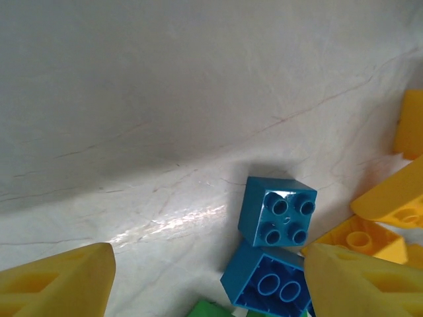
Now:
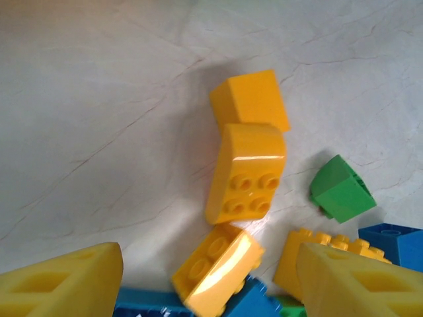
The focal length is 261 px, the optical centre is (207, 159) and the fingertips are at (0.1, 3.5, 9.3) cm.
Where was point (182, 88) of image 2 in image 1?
[387, 75]
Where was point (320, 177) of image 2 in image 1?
out of view
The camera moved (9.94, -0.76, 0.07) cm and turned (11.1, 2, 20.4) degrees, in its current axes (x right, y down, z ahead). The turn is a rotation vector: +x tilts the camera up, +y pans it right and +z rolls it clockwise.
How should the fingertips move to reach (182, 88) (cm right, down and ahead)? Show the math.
Same point in image 1: (387, 75)
Lens distortion: small
With the camera's turn undone = (387, 75) rotated by (-11.1, -2, -20.4) degrees = (335, 78)
Shift in x = 335 - 182 = 153 px
Pixels from centre = 335 - 207 = 128 px
Depth = (focal length * move right - pixels from centre * move ahead) / shift = (261 * 9.94 - 128 * 0.07) / 153 = (2594.34 - 8.96) / 153 = 2585.38 / 153 = 16.9 cm
Right of the camera = (x - centre x) * depth / focal length = (182 - 207) * 16.9 / 261 = -1.6 cm
Down from the camera = (y - centre y) * depth / focal length = (88 - 159) * 16.9 / 261 = -4.6 cm
Offset = (right, down, depth) - fingertips = (-1.6, -4.6, 16.9) - (0.1, 3.5, 9.3) = (-1.7, -8.1, 7.6) cm
Would the fingertips close on that exact spot? no
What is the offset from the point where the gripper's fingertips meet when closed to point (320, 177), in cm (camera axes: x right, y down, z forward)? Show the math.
Same point in image 1: out of view, so can't triangulate
Depth ≈ 19.2 cm
Right of the camera = (x - centre x) * depth / focal length = (320 - 207) * 19.2 / 261 = 8.3 cm
Down from the camera = (y - centre y) * depth / focal length = (177 - 159) * 19.2 / 261 = 1.3 cm
Offset = (right, down, depth) - fingertips = (8.3, 1.3, 19.2) - (0.1, 3.5, 9.3) = (8.2, -2.2, 9.9) cm
Would the fingertips close on that exact spot? no
